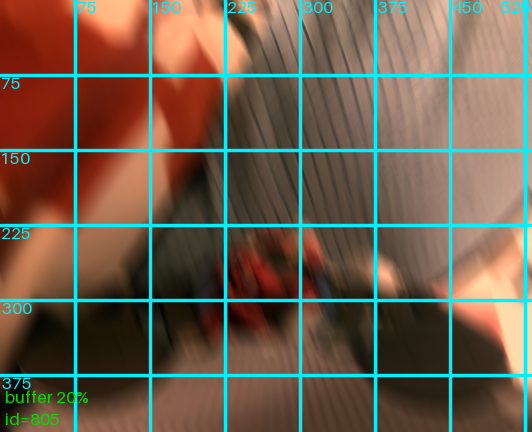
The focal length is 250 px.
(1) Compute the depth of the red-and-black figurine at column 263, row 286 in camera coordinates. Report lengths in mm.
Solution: Close to 126mm.
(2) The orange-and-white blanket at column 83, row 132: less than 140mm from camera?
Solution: yes
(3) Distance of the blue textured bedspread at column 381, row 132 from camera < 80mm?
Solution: no
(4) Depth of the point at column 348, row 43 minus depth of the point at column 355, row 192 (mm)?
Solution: -79mm.
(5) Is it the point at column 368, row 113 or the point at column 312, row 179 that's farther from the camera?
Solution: I think the point at column 312, row 179.
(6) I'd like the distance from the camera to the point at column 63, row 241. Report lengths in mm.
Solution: It's roughly 82mm from the lens.
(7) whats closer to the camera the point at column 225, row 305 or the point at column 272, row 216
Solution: Closer: the point at column 225, row 305
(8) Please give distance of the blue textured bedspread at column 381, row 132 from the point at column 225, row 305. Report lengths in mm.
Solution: They're about 178mm apart.
